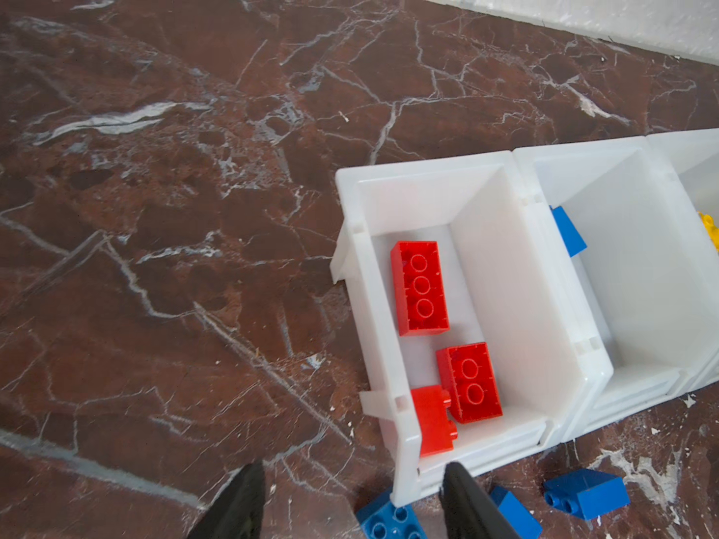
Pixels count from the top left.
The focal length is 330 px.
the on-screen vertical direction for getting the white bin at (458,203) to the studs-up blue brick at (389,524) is down
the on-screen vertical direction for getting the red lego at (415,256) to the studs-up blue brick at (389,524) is down
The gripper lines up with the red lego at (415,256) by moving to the right.
